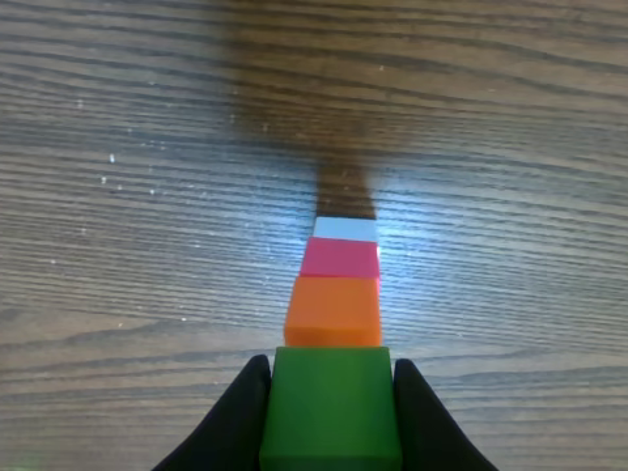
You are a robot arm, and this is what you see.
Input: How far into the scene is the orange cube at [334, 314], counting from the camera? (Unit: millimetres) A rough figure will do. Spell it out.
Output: one hundred fourteen millimetres
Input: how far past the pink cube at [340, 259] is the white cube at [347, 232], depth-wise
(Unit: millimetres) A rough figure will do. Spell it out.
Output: twenty-four millimetres
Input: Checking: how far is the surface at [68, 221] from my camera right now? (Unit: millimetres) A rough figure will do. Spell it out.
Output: one hundred ninety-two millimetres
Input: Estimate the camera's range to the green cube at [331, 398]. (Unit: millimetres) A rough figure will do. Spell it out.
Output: seventy-nine millimetres
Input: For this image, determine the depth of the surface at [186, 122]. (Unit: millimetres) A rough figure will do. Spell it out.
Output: one hundred seventy-one millimetres
